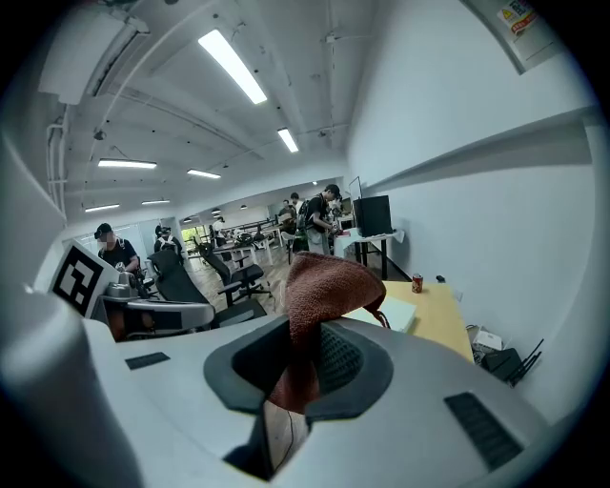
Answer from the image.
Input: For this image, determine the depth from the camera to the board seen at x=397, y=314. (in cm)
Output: about 44.7 cm
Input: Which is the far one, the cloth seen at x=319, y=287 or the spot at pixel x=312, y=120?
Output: the spot at pixel x=312, y=120
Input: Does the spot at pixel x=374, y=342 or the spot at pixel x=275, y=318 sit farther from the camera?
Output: the spot at pixel x=275, y=318
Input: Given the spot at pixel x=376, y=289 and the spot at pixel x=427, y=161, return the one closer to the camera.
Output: the spot at pixel x=376, y=289
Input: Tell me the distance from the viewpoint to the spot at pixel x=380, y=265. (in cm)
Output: about 247.4 cm
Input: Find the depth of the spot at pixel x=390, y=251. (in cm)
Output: about 240.8 cm
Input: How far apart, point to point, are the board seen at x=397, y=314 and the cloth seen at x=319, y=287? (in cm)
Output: about 54.4 cm
